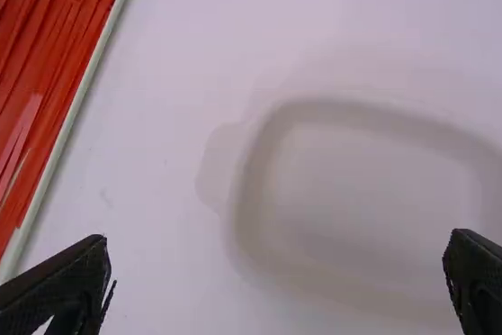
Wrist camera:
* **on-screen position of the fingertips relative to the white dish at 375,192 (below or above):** below
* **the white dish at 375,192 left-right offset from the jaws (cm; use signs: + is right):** 7.3
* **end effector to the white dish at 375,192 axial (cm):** 14.7
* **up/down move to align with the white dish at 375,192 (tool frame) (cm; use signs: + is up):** -9.0
